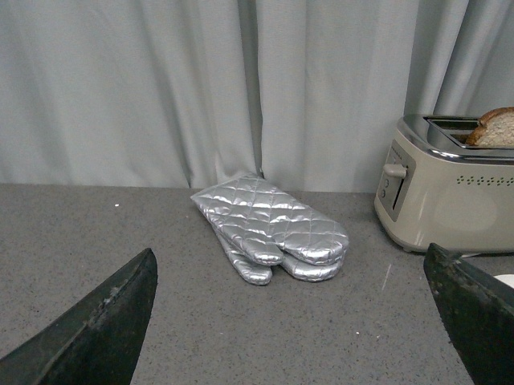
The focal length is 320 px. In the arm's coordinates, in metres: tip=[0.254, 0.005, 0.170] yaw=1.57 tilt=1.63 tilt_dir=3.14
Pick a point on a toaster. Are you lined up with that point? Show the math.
Toaster: at (445, 192)
Spot straight below the gripper: below the picture
Gap right in the picture ≈ 0.257 m
Gap up in the picture ≈ 0.314 m
Picture right, in the arm's axes = (cos(yaw), sin(yaw)) = (cos(1.57), sin(1.57)) = (0.001, 1.000)
Picture up, in the arm's axes = (-sin(yaw), cos(yaw)) = (-1.000, 0.001)
Move = gap right * picture right + gap up * picture up = 0.257 * (0.001, 1.000) + 0.314 * (-1.000, 0.001) = (-0.314, 0.257) m
New position = tip + move = (0.254, 0.005) + (-0.314, 0.257) = (-0.060, 0.262) m
Length of the move = sqrt((-0.314)^2 + 0.257^2) = 0.406 m
Lined up (within 0.02 m)? 0.406 >= 0.02, so no
